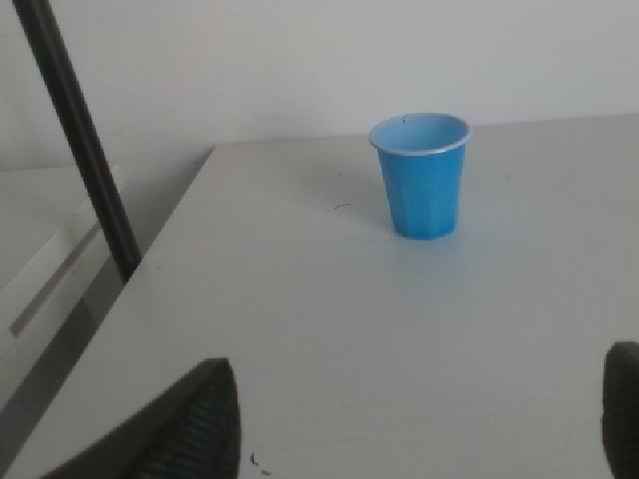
Operator: Identify whether the dark pole at (80, 140) is left or right of the gripper in the image.
A: left
B: right
Robot: A
